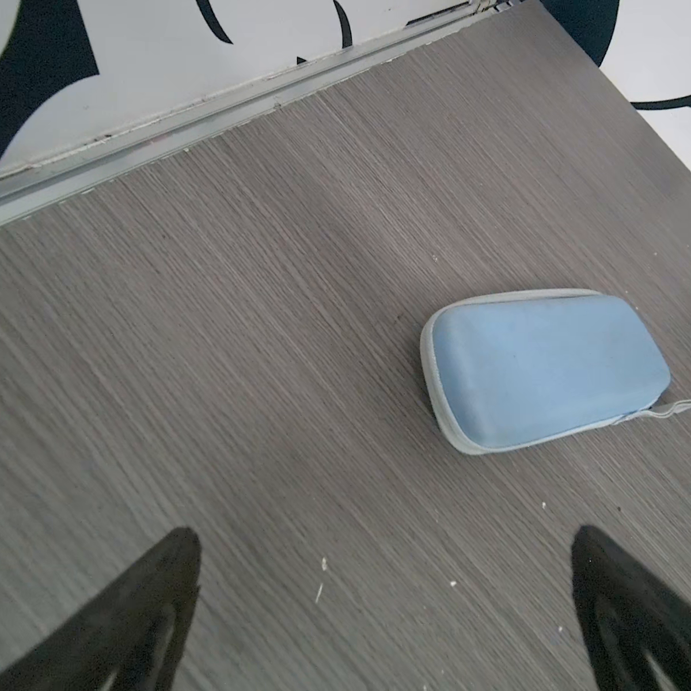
Distance, please: fingertips to the blue case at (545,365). I need it in mm.
156mm
